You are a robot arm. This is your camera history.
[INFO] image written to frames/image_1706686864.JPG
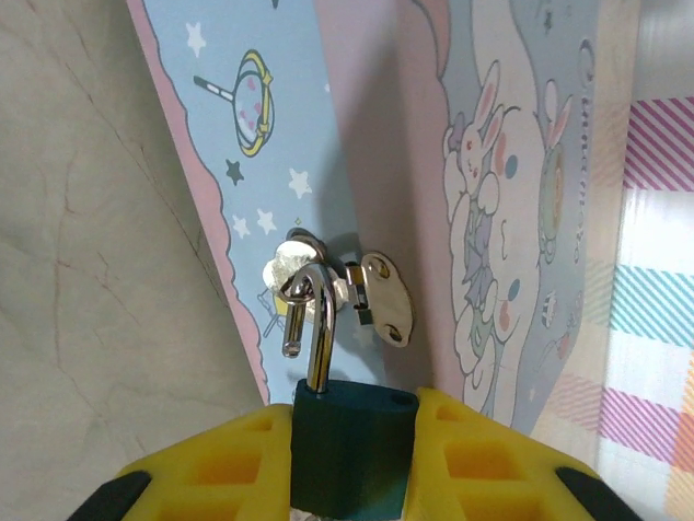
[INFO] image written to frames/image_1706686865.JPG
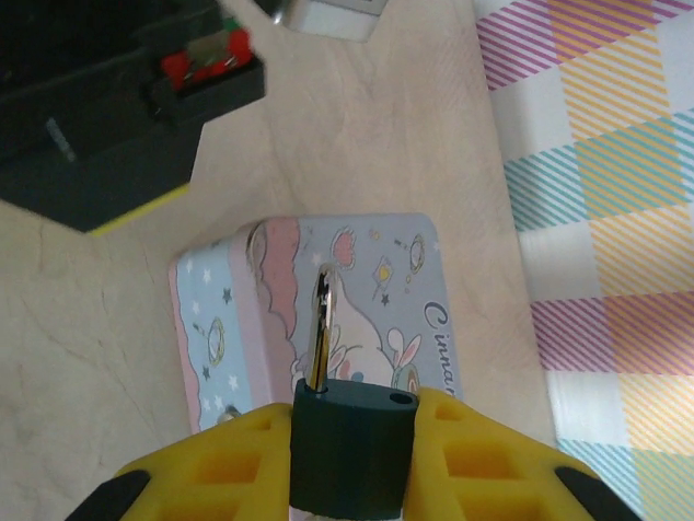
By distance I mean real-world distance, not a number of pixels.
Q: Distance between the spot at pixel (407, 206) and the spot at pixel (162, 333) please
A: 22.8 cm
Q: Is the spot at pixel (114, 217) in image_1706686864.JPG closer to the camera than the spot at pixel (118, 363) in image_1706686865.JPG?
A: Yes
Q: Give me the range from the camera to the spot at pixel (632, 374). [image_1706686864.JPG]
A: 52.8 cm
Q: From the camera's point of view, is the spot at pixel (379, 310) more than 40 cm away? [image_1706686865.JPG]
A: No
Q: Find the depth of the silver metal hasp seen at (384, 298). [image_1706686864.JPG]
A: 9.3 cm
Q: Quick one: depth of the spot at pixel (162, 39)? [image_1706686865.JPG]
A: 7.6 cm
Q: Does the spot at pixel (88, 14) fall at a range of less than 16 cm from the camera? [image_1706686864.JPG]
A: Yes
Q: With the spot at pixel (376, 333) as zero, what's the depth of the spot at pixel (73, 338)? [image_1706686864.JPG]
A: 2.3 cm
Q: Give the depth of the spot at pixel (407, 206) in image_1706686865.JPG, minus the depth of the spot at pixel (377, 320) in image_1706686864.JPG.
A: 26.8 cm
